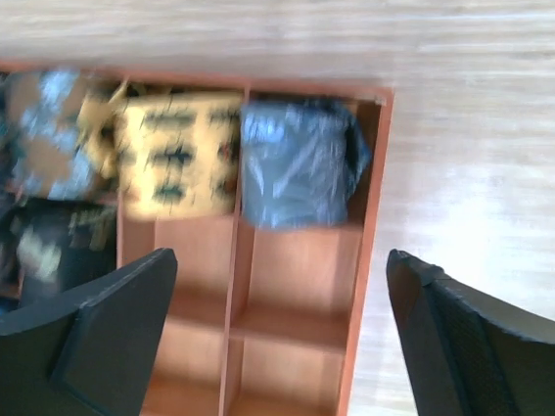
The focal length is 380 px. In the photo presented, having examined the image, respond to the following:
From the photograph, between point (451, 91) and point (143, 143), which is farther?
point (451, 91)

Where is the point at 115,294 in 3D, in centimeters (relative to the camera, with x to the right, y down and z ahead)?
(-4.1, 2.2, 9.8)

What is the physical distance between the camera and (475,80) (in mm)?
250

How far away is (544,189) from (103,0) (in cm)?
34.5

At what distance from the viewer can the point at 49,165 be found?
230 millimetres

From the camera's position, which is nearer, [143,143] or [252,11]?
[143,143]

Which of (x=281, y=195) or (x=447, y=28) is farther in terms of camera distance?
(x=447, y=28)

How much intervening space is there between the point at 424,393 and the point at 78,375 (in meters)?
0.093

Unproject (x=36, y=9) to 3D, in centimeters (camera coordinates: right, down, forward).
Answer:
(-18.8, -15.5, 30.2)

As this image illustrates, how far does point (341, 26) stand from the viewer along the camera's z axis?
0.260 metres

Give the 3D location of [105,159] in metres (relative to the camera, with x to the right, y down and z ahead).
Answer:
(-0.106, -0.030, 0.238)

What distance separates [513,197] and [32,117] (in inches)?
12.23

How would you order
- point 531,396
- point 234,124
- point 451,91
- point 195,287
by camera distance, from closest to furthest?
point 531,396, point 234,124, point 451,91, point 195,287

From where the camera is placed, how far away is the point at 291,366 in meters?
0.312

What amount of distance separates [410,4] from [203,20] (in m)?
0.144

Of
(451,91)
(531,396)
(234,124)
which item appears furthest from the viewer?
(451,91)

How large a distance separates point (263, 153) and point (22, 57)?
24.1 cm

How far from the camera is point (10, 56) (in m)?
0.313

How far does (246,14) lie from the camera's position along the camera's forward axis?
27.1 cm

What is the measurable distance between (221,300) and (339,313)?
0.305ft

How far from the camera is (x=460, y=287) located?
0.342 feet

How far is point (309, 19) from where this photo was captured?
0.264 m

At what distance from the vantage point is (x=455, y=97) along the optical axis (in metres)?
0.254
